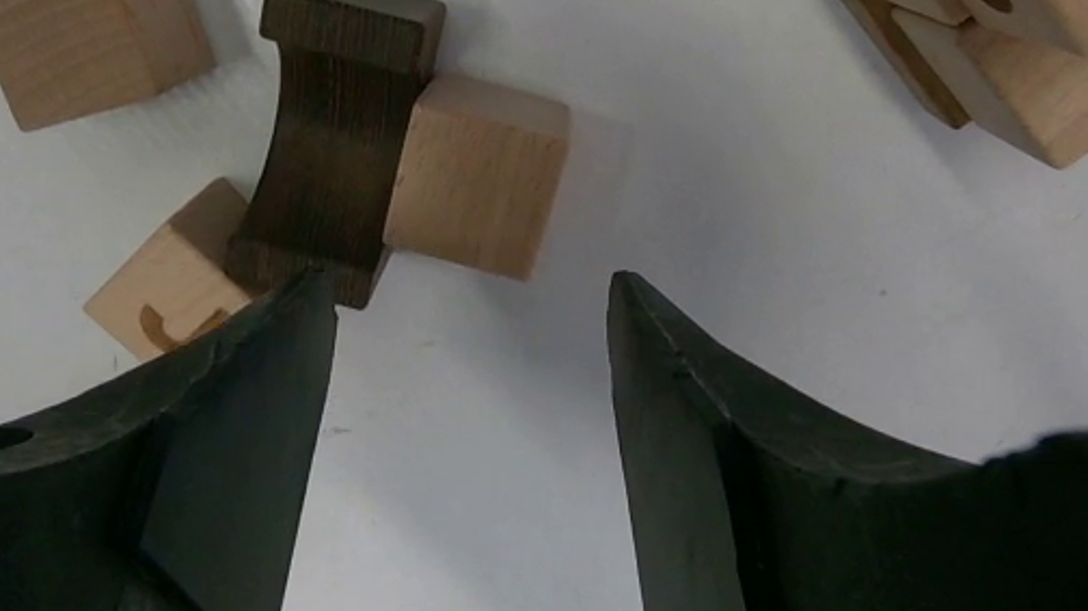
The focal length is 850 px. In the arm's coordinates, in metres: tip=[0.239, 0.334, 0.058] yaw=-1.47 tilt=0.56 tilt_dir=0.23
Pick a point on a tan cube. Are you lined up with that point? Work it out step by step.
Tan cube: at (478, 173)
Spot straight below the gripper: (478, 256)
Gap right in the image ≈ 0.000 m
Gap up in the image ≈ 0.016 m
Image right, in the arm's axes = (cos(yaw), sin(yaw)) = (cos(-1.47), sin(-1.47)) = (0.101, -0.995)
Image up, in the arm's axes = (-sin(yaw), cos(yaw)) = (0.995, 0.101)
Move = gap right × image right + gap up × image up = 0.000 × (0.101, -0.995) + 0.016 × (0.995, 0.101) = (0.016, 0.002) m
New position = tip + move = (0.239, 0.334) + (0.016, 0.002) = (0.255, 0.336) m
Length of the move = √(0.016² + 0.002²) = 0.016 m
Lined up (within 0.02 m)? 0.016 < 0.02, so yes
